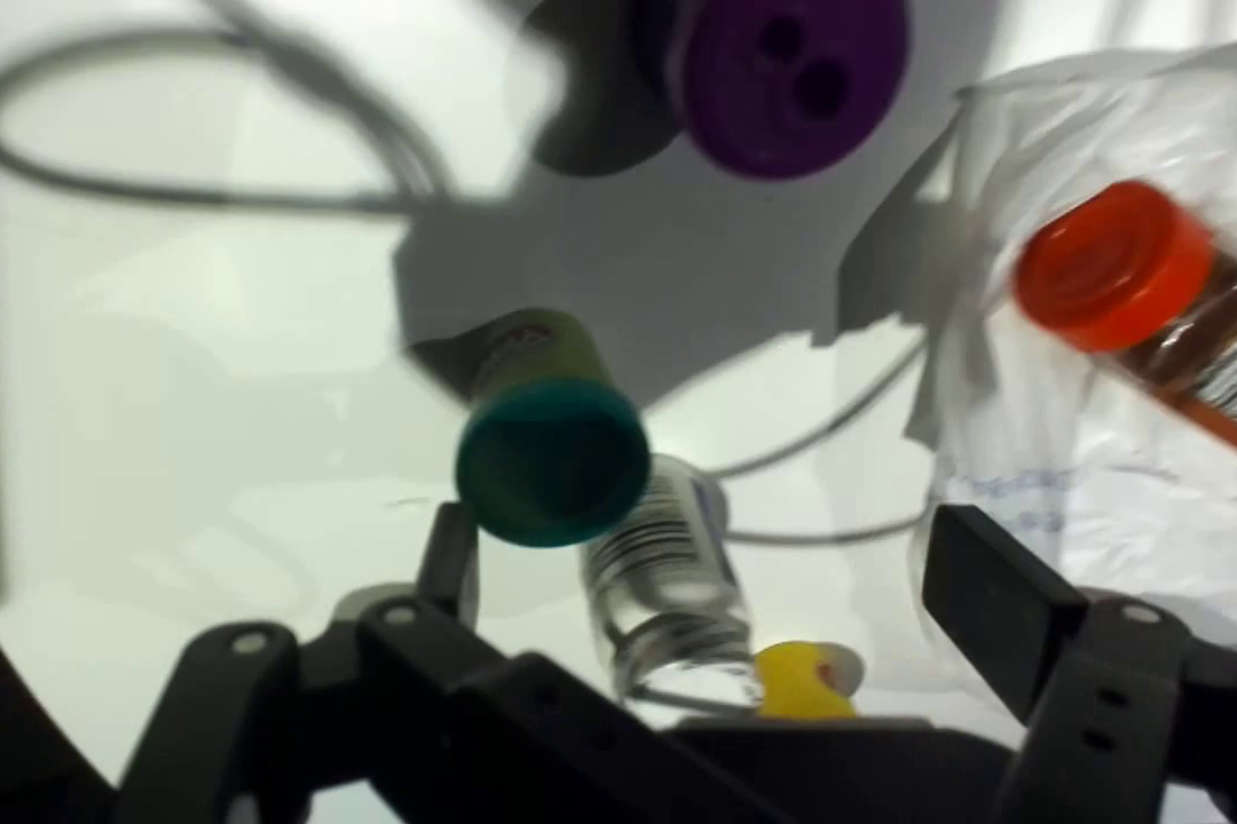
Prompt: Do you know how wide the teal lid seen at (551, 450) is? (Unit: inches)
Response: 1.9 in

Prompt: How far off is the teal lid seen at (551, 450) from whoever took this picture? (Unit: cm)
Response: 21.1 cm

